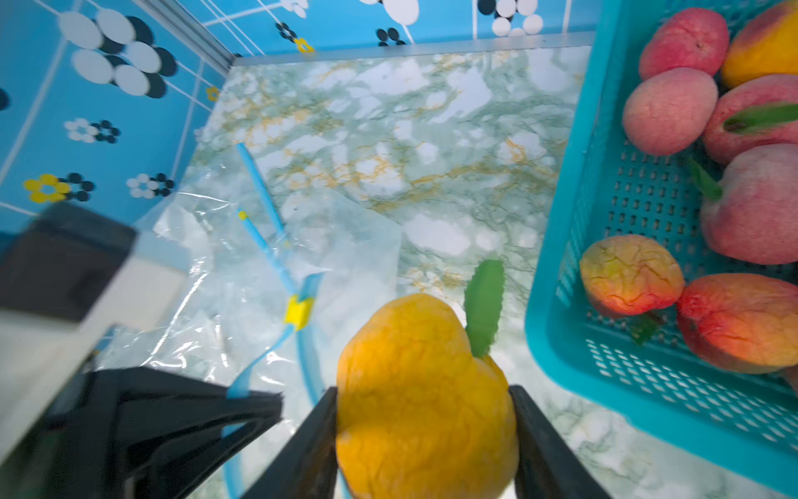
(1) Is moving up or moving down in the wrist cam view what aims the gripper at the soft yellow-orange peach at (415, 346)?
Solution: up
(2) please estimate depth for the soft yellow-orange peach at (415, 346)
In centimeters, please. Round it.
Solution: 8
